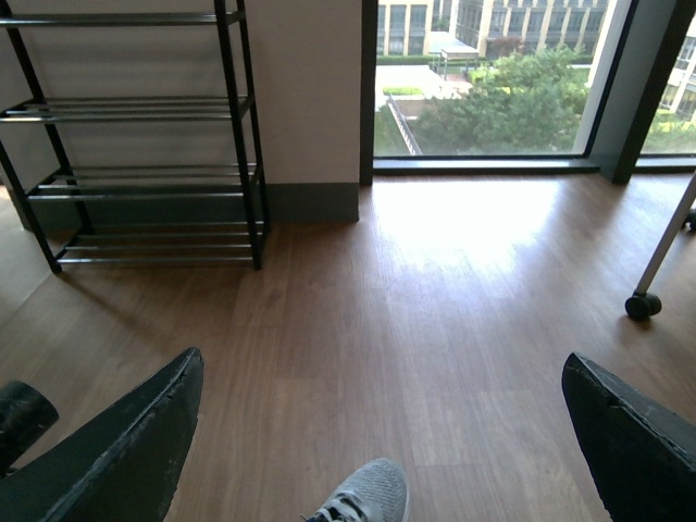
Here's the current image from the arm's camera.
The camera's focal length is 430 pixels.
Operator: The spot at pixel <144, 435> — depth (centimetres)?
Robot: Its depth is about 7.3 cm.
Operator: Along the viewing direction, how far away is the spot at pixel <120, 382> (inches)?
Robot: I'd estimate 29.2 in.
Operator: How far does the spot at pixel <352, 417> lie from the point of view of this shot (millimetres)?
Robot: I'd estimate 691 mm.
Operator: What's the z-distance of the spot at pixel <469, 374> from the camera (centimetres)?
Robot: Looks like 76.3 cm.
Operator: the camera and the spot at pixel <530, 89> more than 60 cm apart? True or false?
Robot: true
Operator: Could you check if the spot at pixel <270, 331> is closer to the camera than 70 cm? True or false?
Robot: false
